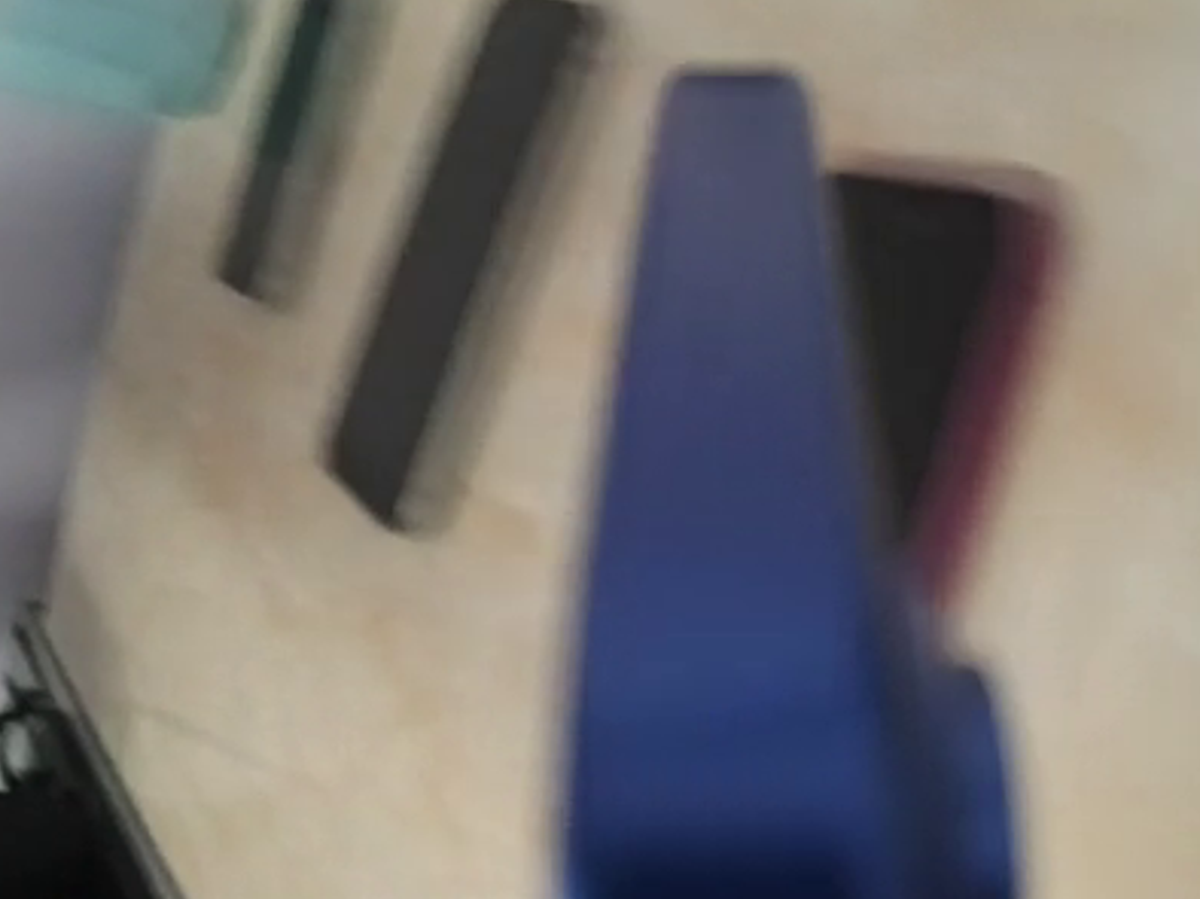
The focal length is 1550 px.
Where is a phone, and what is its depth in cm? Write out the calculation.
Pixel: (948, 251)
Edge pixels: (944, 172), (944, 601)
Apparent size = 601 - 172 = 429 px
True size: about 7.2 cm
Distance from the camera = focal length * true size / apparent size = 1550 * 7.2 / 429 = 26.0 cm
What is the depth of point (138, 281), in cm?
68.5
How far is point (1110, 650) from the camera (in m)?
0.227
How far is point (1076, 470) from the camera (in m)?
0.236
